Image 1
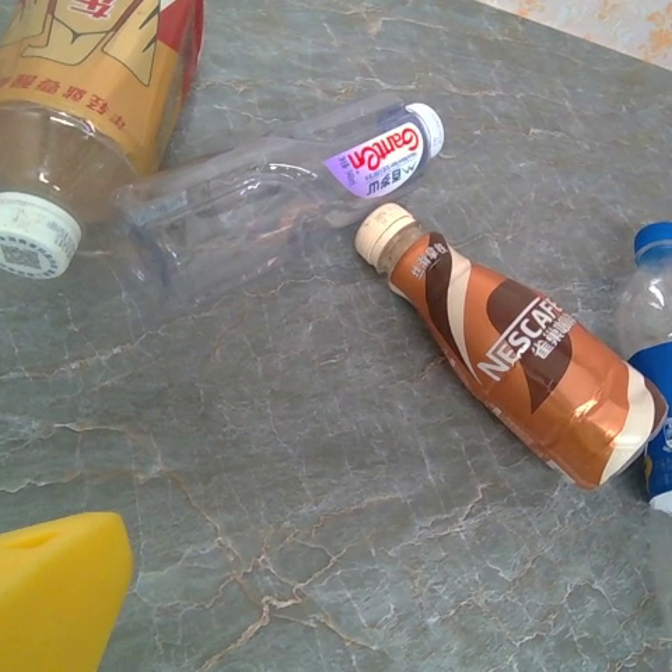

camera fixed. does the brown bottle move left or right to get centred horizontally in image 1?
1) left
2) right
1)
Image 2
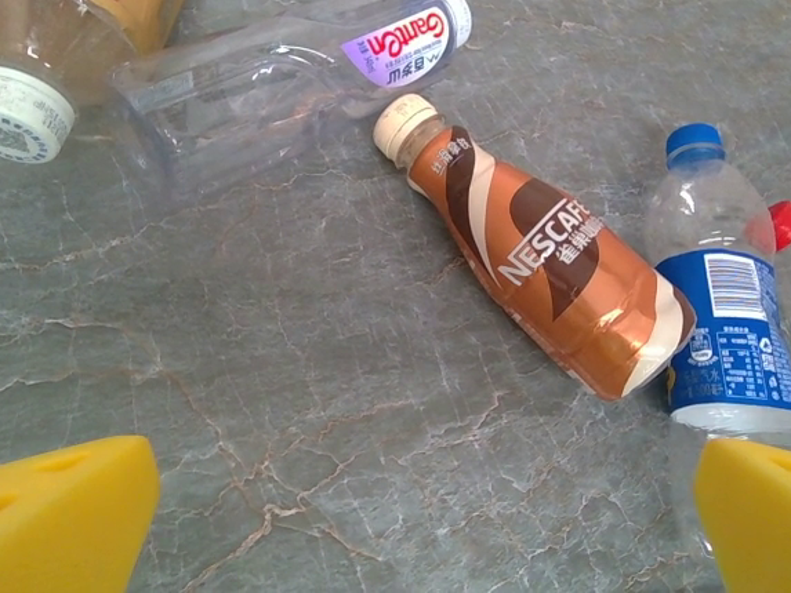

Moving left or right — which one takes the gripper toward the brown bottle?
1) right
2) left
1)
